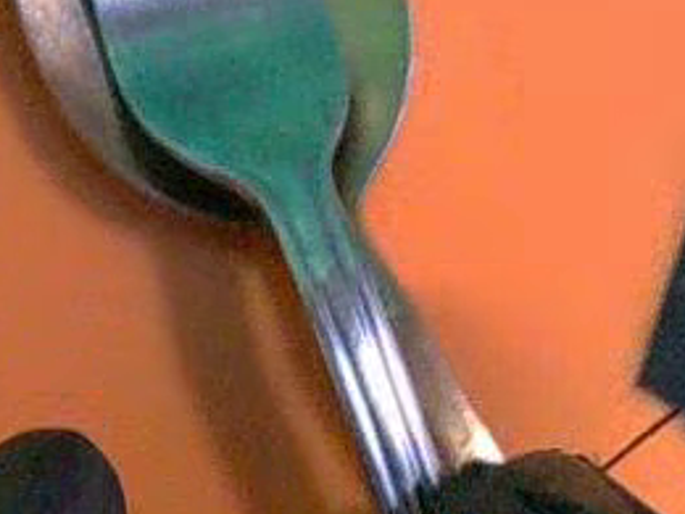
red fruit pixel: Not in this picture.
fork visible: True.
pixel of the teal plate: Not in the image.
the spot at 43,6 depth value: 11.8 centimetres.
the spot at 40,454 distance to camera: 10.8 centimetres.
